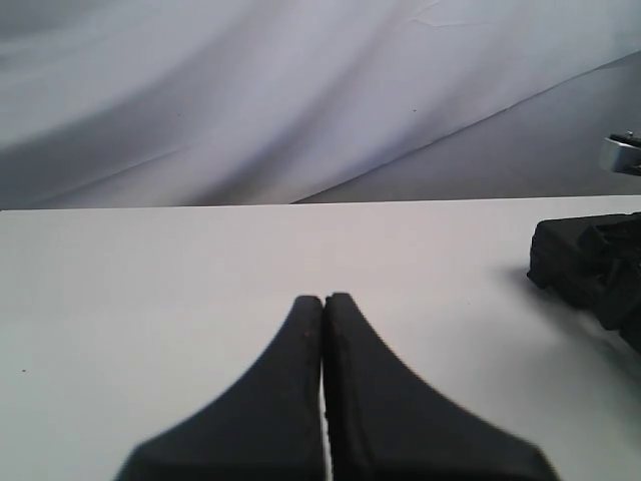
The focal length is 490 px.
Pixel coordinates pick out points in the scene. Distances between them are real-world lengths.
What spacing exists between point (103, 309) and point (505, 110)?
28.97 inches

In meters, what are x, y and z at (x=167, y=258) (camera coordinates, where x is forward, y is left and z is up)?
(0.578, 0.177, -0.046)

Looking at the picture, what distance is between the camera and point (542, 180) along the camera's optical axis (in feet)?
3.11

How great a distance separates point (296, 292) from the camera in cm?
50.7

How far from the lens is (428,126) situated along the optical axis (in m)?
0.90

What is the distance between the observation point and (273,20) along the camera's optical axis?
2.697 ft

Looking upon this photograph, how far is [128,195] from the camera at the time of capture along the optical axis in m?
0.94

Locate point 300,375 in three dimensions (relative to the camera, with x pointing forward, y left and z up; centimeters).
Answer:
(7.9, 0.3, -2.5)

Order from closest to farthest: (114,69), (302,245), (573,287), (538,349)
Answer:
(538,349), (573,287), (302,245), (114,69)

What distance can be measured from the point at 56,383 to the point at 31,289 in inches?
6.66

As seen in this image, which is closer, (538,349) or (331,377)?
(331,377)

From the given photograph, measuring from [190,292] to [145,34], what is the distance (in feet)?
1.70

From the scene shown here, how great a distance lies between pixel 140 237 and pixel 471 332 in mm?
412

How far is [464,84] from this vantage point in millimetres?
872

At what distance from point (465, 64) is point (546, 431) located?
0.67 metres

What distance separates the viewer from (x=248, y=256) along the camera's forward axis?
0.57m

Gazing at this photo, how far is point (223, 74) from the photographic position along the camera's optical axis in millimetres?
852

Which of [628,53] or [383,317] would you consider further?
[628,53]

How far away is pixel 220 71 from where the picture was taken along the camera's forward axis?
85.0 cm

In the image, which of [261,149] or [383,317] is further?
[261,149]

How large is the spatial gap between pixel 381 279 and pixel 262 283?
12.6 centimetres

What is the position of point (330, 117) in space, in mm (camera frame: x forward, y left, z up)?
(888, -20, 181)

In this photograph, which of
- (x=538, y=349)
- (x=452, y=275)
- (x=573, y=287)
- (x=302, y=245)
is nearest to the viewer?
(x=538, y=349)
